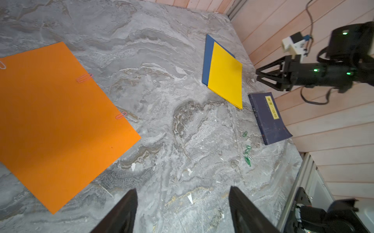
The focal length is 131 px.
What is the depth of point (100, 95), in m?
0.240
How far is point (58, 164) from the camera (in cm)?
18.7
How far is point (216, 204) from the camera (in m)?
0.290
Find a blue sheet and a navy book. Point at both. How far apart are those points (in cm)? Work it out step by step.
Blue sheet: pixel (208, 58), depth ≈ 43.4 cm
Navy book: pixel (268, 119), depth ≈ 48.5 cm
Difference across the image ≈ 29.9 cm
Depth difference = 48.5 - 43.4 = 5.1 cm
Distance = sqrt(difference across the image^2 + depth difference^2) = sqrt(29.9^2 + 5.1^2) = 30.3 cm
